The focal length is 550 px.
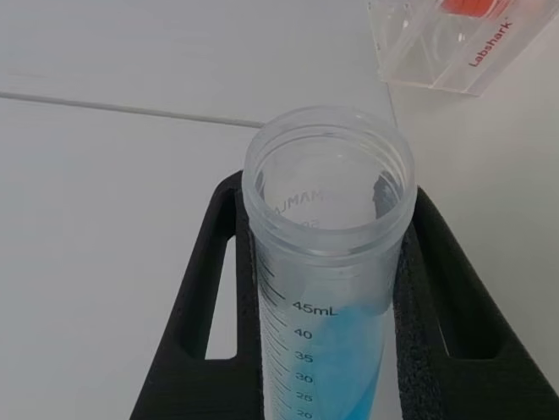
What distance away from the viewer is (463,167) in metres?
0.403

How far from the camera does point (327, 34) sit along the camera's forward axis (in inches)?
19.97

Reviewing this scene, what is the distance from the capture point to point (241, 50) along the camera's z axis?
464 mm

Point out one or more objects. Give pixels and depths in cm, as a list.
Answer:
- tube (322, 317): 11.3 cm

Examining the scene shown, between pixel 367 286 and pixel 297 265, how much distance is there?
1.6 centimetres

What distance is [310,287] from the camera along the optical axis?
10.8 cm

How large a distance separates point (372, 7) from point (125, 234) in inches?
8.75

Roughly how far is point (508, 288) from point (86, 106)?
1.036 ft

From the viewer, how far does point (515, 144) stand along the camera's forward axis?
350 mm

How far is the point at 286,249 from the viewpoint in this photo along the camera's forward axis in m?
0.102

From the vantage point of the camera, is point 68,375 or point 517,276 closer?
point 68,375

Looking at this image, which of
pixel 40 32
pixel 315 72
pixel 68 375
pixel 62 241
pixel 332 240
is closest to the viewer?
pixel 332 240

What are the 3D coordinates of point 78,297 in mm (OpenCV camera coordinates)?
(-120, 52, 324)

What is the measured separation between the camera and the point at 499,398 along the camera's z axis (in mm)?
71

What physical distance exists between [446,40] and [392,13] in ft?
0.122

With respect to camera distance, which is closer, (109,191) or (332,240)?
(332,240)

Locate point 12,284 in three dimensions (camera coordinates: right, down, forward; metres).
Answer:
(-0.156, 0.044, 0.316)

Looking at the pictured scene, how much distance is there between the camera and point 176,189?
1.250 ft
